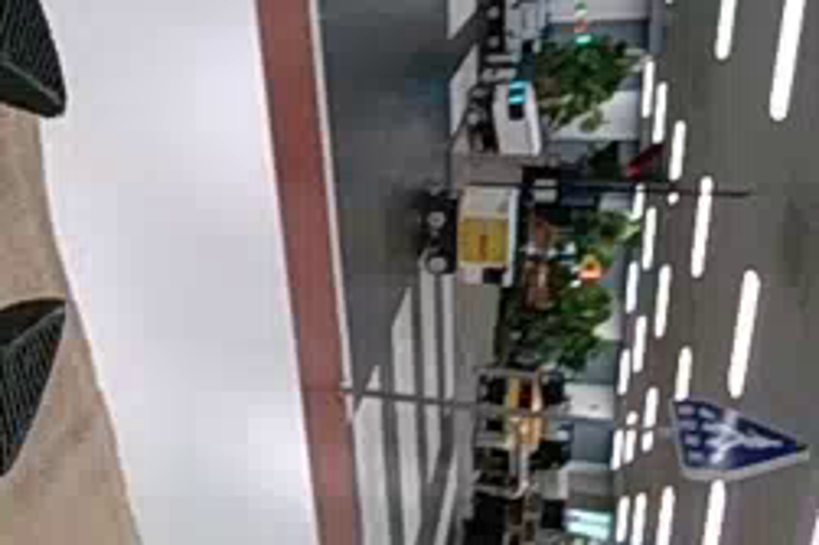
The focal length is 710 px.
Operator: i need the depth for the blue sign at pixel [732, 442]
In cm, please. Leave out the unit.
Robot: 289.3
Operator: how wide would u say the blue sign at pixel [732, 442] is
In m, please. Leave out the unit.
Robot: 0.457
